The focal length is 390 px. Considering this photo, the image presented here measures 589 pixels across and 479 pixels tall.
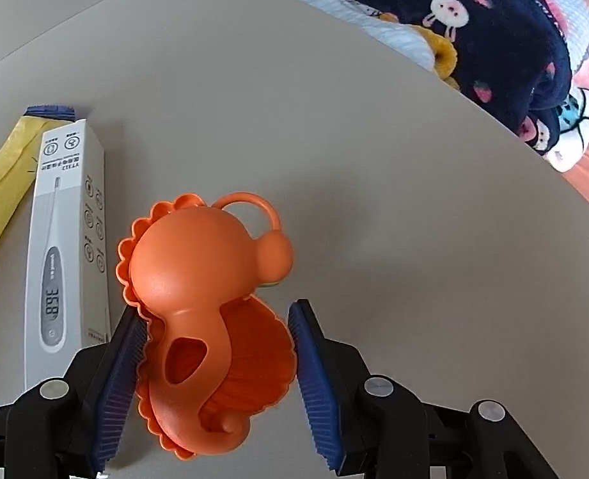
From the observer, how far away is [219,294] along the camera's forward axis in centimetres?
10.3

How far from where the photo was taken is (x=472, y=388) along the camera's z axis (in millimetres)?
148

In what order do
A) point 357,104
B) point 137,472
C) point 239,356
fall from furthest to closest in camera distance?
point 357,104 > point 137,472 > point 239,356

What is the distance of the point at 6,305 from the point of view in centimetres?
15.2

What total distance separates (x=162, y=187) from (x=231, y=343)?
0.111 metres

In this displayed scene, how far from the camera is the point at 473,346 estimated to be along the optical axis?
0.514 feet

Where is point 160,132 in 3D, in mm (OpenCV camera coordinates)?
(-74, -59, 204)

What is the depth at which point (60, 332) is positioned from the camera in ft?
0.408

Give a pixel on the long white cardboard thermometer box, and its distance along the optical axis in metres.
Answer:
(68, 246), 0.141 metres

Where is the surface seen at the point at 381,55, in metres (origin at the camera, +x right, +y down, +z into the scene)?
(0.064, -0.122, 0.242)

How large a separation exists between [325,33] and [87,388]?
26.2 cm

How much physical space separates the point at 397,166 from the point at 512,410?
5.23 inches

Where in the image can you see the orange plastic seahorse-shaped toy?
(212, 323)

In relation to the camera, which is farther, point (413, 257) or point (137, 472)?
point (413, 257)

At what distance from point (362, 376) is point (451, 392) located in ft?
0.279

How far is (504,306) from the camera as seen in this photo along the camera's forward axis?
165 mm

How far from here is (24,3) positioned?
0.227 meters

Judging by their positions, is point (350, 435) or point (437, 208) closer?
point (350, 435)

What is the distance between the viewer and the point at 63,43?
0.251m
